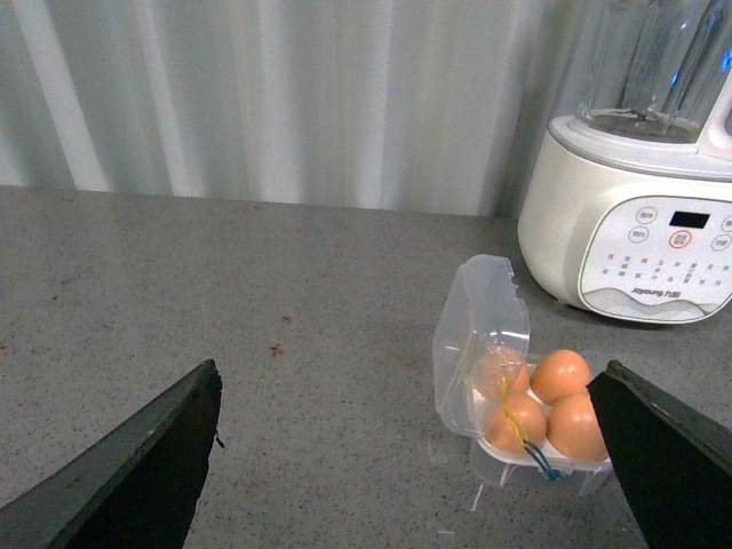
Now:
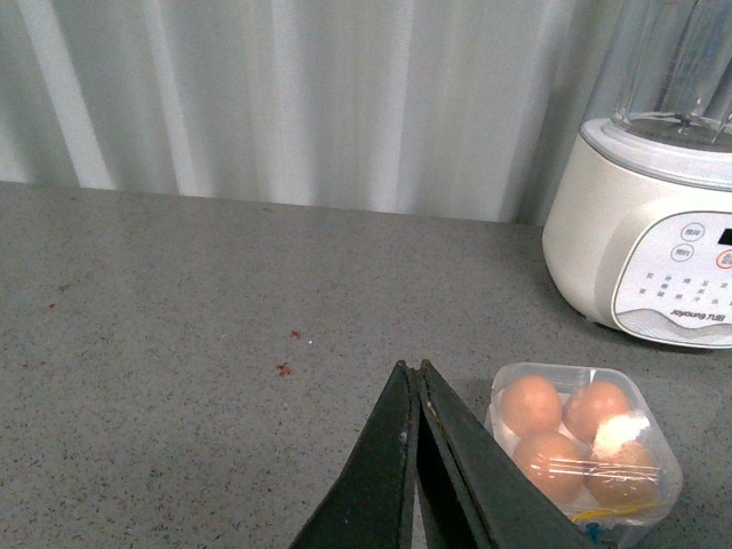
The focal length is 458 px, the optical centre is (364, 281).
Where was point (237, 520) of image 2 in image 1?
[234, 480]
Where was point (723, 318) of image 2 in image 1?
[679, 295]
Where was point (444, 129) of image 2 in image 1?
[424, 129]
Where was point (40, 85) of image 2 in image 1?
[37, 91]
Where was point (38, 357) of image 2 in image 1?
[44, 344]
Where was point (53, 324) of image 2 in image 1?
[57, 314]
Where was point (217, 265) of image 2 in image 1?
[211, 259]
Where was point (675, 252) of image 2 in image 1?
[632, 234]
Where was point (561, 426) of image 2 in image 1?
[528, 390]
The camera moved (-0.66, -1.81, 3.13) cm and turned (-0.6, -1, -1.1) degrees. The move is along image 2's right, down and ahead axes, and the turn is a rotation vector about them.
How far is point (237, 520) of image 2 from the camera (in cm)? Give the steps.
Match in image 1: (234, 480)
Lens distortion: small
Corrected for the turn = (234, 480) rotated by (0.6, 1, 1.1) degrees = (239, 471)
Disparity in y = 471 - 520 = -49 px
Pixels from centre = 471 - 281 = 190 px
Depth = (focal length · move down - pixels from centre · move ahead) / disparity = (458 · (-1.81) - 190 · 3.13) / (-49) = (-828.98 - 594.7) / (-49) = -1423.68 / (-49) = 29.1 cm
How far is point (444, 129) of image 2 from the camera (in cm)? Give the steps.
Match in image 1: (424, 129)
Lens distortion: small
Corrected for the turn = (424, 129) rotated by (0.6, 1, 1.1) degrees = (435, 125)
Disparity in x = 435 - 444 = -9 px, too small to triangulate
Depth ≈ 60.9 cm
